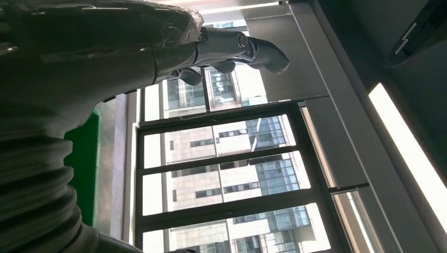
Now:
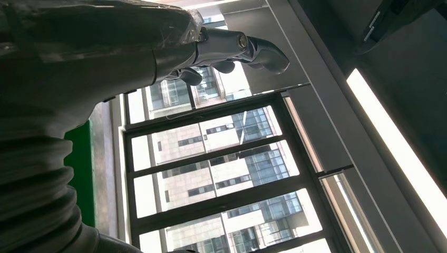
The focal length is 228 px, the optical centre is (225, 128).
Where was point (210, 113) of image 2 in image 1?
[224, 117]
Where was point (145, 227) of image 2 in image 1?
[149, 226]
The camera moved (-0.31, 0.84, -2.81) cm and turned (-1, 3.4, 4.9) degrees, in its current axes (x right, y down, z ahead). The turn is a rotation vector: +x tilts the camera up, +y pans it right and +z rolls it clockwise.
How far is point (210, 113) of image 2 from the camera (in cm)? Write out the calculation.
Same point in image 1: (224, 117)
Lens distortion: small
Corrected for the turn = (224, 117) rotated by (1, -3.4, -4.9) degrees = (209, 114)
Parallax in x = 209 - 210 = -1 px, too small to triangulate
Depth: about 291.7 cm
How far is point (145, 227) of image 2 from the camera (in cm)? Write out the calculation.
Same point in image 1: (149, 226)
Lens distortion: small
Corrected for the turn = (149, 226) rotated by (1, -3.4, -4.9) degrees = (143, 230)
Parallax in y = 230 - 227 = 3 px, too small to triangulate
Depth: about 236.9 cm
